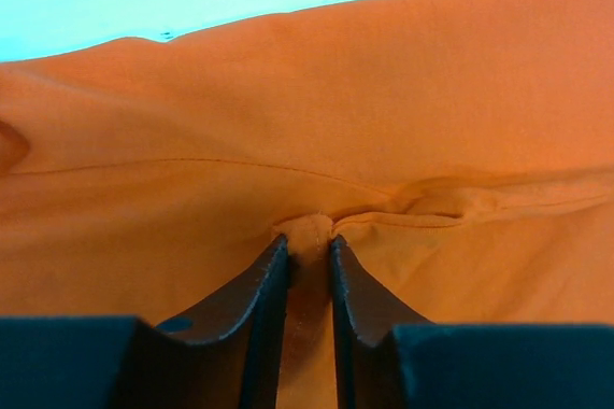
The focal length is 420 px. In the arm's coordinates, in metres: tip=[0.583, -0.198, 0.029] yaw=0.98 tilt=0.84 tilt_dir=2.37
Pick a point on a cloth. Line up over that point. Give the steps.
Cloth: pixel (469, 128)
Spot straight below the gripper: (306, 263)
Error right in the picture: about 0.065 m
Error up in the picture: about 0.050 m
Picture right, in the arm's axes = (cos(yaw), sin(yaw)) = (cos(0.98), sin(0.98)) = (0.557, 0.830)
Picture up, in the arm's axes = (-sin(yaw), cos(yaw)) = (-0.830, 0.557)
Move = error right * picture right + error up * picture up = 0.065 * (0.557, 0.830) + 0.050 * (-0.830, 0.557) = (-0.005, 0.082) m
Goal = tip + move = (0.583, -0.198) + (-0.005, 0.082) = (0.578, -0.116) m
Distance to move = sqrt((-0.005)^2 + 0.082^2) = 0.082 m
Lined up before moving (within 0.02 m)? 0.082 >= 0.02, so no
